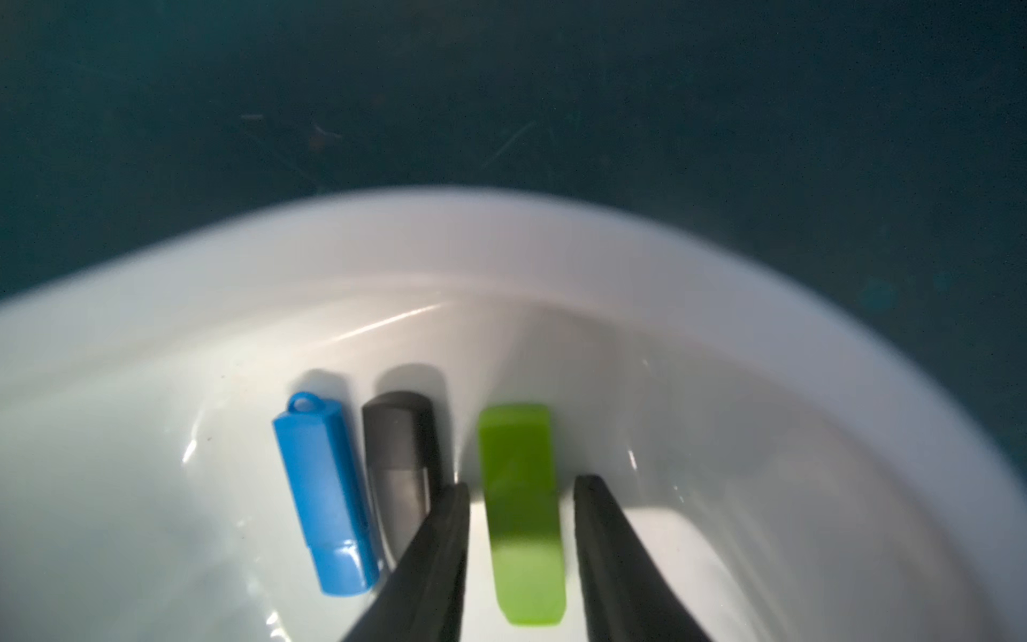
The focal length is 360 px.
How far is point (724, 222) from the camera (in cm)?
8.5
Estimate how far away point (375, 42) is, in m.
0.083
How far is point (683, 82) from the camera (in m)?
0.080
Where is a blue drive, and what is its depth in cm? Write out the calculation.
Location: (312, 433)
Opposite edges: (301, 392), (354, 595)
Span in pixels = √((354 - 301)² + (595 - 392)²) = 210 px
Actual span ≈ 5.2 cm
Depth = focal length · actual span / span in pixels = 360 · 5.2 / 210 = 8.9 cm
